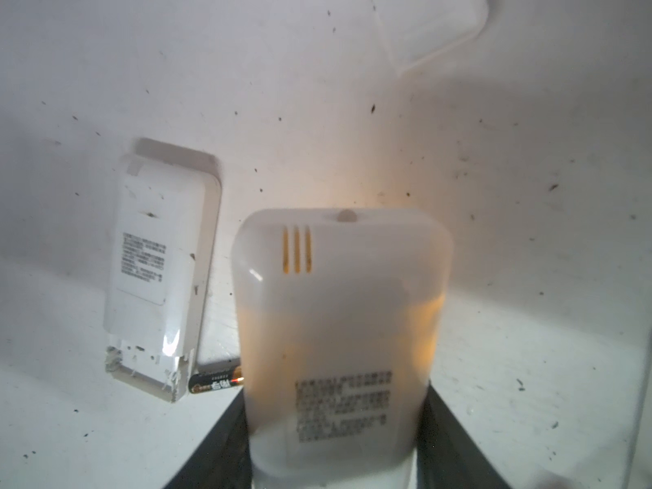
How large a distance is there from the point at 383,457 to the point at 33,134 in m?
0.24

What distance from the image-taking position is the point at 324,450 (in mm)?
76

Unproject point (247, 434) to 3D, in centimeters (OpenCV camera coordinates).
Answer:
(-2.2, 5.1, 8.1)

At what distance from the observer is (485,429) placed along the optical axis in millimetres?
136

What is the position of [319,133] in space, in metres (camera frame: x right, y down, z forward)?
(-0.003, -0.049, 0.129)

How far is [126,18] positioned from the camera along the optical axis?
14.2cm

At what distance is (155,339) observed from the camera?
152mm

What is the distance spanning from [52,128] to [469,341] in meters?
0.25

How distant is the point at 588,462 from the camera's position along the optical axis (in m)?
0.13

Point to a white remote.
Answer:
[341, 305]

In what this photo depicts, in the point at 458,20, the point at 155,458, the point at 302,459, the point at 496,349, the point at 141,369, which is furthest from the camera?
the point at 155,458

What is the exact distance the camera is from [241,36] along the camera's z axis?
129 mm

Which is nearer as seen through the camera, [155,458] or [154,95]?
[154,95]

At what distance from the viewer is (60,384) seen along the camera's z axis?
199 millimetres

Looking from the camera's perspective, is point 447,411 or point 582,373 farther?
point 582,373

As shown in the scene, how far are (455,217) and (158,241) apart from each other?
0.14 metres

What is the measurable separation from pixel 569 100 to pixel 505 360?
11.0 cm

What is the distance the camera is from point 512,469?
5.38 inches
